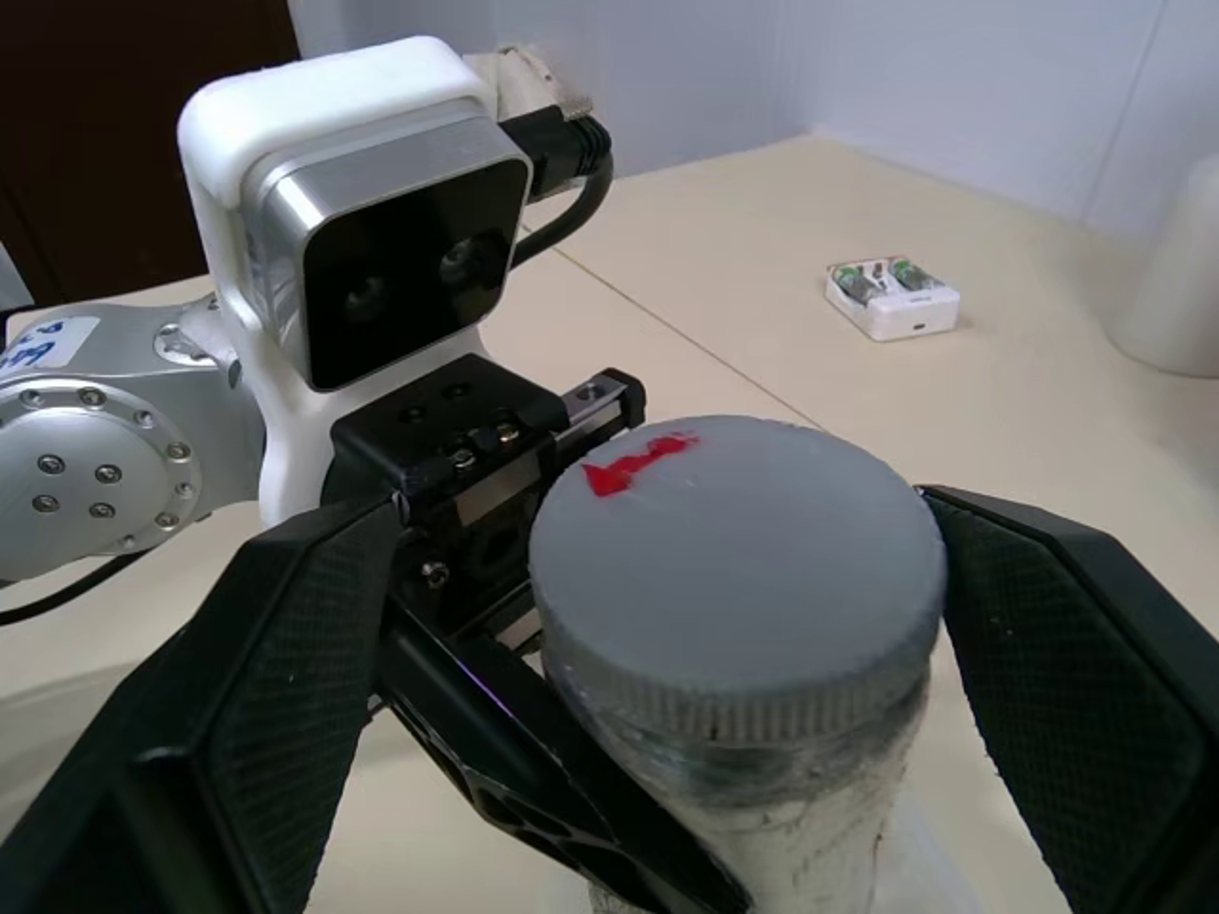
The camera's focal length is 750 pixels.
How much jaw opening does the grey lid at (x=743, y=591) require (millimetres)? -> 46 millimetres.
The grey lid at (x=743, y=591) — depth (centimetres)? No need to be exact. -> 8 centimetres.
